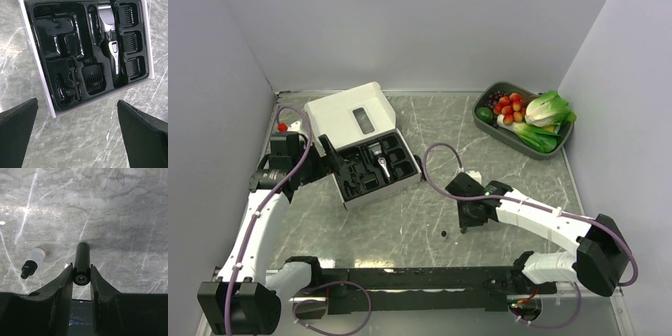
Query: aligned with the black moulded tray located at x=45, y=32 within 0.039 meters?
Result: No.
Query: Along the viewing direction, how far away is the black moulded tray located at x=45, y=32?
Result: I'd estimate 0.284 meters.
